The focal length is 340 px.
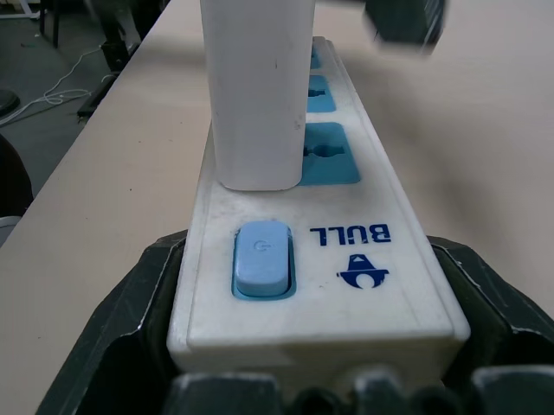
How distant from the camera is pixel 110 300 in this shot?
0.202 ft

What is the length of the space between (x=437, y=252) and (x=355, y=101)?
69 mm

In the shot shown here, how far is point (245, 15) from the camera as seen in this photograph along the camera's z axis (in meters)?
0.064

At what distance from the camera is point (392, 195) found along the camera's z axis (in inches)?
3.33

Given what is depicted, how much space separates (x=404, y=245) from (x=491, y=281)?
1.7 centimetres

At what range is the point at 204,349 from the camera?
0.193ft

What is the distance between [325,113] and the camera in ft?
0.385

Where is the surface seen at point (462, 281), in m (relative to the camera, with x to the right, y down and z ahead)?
(0.038, 0.015, 0.068)

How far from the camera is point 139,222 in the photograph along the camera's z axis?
0.135 m

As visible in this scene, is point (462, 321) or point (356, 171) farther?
point (356, 171)

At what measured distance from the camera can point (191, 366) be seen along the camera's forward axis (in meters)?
0.061

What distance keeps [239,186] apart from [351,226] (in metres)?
0.029

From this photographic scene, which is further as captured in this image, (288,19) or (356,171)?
(356,171)

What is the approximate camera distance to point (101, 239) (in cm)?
12.8

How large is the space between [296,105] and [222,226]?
0.032 meters

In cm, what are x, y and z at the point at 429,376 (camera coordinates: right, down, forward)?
(3.1, 3.3, 6.6)

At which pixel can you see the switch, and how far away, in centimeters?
[262,258], 6.8 centimeters
